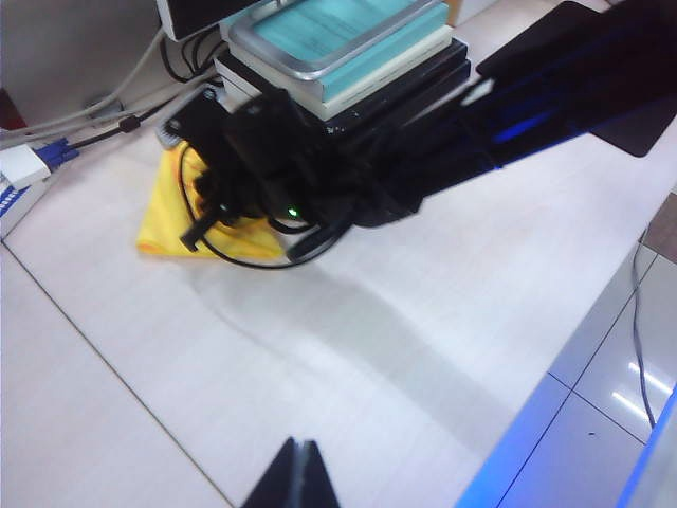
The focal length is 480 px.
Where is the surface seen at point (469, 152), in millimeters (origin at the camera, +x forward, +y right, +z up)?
(301, 76, 64)

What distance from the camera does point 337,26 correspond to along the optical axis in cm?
60.3

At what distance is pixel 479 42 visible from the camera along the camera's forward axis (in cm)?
78.8

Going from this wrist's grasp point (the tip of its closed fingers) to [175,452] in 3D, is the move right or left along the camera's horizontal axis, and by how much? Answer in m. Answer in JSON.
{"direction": "left", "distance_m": 0.133}

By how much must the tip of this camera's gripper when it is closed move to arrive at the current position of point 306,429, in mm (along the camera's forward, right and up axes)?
(323, -27, -113)

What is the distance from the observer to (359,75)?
585 millimetres

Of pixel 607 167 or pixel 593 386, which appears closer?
pixel 607 167

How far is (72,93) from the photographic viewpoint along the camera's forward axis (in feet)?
1.870

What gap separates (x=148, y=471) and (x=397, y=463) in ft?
0.666

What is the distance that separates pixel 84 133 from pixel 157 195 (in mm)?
154

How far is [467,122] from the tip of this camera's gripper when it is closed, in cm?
25.4

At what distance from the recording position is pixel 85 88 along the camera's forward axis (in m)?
0.578

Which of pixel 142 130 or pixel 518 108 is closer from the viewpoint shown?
pixel 518 108

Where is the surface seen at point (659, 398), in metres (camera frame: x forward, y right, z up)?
(1.227, 0.795, -0.365)

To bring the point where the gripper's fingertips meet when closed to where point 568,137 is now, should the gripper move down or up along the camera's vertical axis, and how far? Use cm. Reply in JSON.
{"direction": "up", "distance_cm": 10.2}

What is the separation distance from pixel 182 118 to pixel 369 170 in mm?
192

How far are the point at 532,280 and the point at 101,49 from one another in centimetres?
55.9

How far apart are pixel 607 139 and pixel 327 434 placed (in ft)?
1.778

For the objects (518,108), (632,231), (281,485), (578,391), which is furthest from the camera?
(578,391)

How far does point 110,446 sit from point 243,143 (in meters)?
0.271

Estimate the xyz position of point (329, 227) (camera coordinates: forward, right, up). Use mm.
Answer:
(391, -15, 23)

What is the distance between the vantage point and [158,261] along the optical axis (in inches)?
19.84

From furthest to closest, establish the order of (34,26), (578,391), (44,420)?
(578,391), (34,26), (44,420)

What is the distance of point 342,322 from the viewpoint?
47.9cm

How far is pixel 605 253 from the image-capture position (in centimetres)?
55.2

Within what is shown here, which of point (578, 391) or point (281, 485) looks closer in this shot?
point (281, 485)

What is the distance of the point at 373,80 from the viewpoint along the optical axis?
1.988 feet
